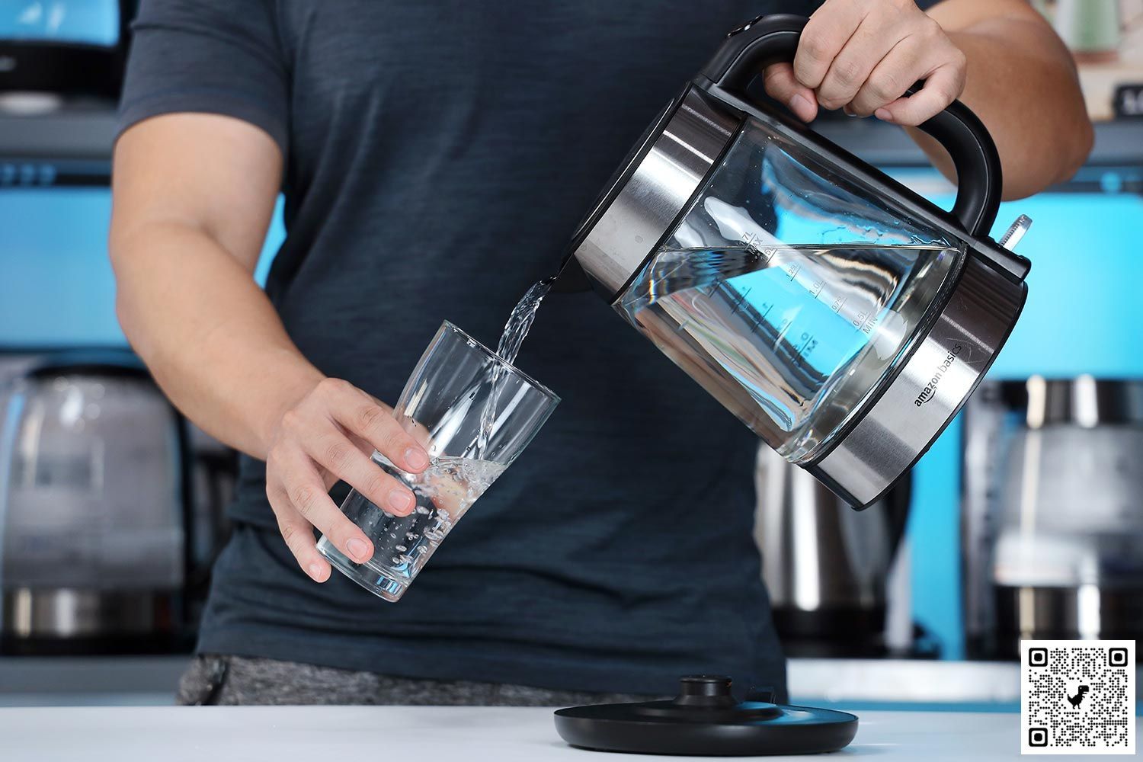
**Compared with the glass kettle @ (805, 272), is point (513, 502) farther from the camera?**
Yes.

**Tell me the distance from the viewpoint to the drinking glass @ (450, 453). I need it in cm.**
Approx. 105.9 centimeters.

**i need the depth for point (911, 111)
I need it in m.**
Approx. 1.054 meters.

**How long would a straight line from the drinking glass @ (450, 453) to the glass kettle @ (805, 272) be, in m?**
Approx. 0.204 meters.

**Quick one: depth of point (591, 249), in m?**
Approx. 1.041 meters.

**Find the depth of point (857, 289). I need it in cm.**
Approx. 104.6 centimeters.

